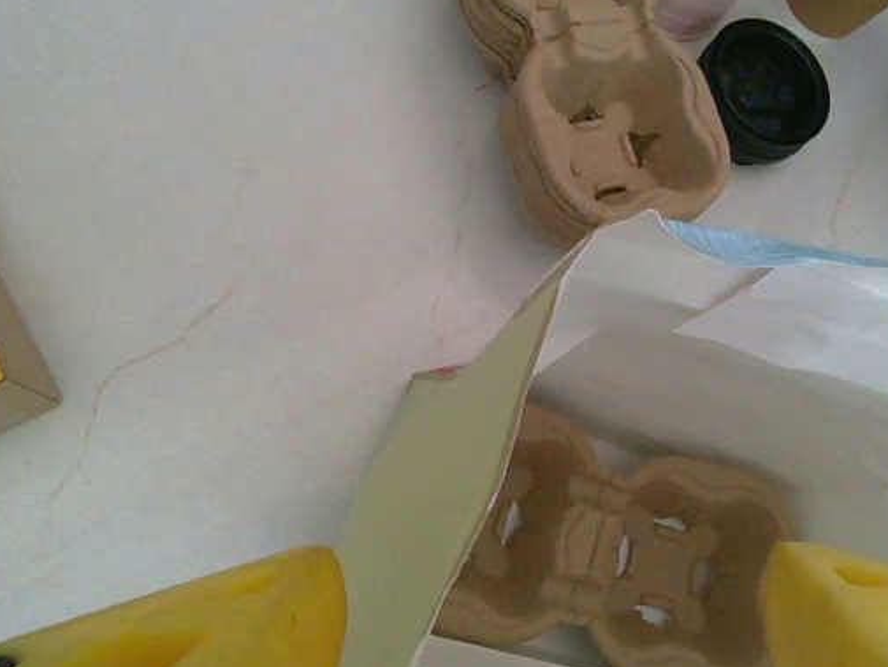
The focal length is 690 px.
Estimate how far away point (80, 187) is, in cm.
33.4
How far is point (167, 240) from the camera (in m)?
0.341
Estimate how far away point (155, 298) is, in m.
0.333
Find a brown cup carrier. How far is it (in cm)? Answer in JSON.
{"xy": [649, 557], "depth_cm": 37.2}
